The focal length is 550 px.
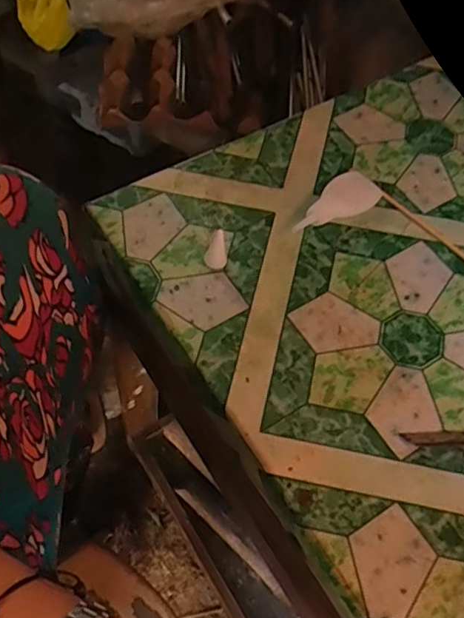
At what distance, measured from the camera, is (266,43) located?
64.3cm

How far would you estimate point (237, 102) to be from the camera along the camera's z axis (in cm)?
59.7

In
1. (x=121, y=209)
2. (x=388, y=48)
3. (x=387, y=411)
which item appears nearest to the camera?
(x=387, y=411)

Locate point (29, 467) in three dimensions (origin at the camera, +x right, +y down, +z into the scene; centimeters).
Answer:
(-13.6, 10.7, 36.0)

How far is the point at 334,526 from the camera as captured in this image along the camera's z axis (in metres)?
0.300

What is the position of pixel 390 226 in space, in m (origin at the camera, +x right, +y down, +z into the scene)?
(0.110, -0.058, 0.404)

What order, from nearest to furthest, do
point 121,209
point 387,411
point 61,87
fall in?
point 387,411, point 121,209, point 61,87

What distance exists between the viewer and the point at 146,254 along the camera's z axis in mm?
366

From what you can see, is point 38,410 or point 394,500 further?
point 38,410

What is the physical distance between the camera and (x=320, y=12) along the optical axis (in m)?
0.682

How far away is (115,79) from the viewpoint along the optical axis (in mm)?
586

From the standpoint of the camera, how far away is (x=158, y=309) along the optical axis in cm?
34.9

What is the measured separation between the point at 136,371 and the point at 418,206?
35.6 cm

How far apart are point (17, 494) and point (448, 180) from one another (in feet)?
1.248

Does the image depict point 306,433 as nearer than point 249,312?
Yes

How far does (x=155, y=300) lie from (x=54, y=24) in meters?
0.565

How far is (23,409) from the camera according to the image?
35.3 cm

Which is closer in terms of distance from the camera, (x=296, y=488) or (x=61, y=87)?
(x=296, y=488)

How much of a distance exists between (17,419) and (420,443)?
24.8 centimetres

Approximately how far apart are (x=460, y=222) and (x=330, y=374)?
16.1cm

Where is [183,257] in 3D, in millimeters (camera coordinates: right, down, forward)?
(-33, -35, 368)

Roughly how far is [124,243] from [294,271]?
115 millimetres

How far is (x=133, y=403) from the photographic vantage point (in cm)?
70.8
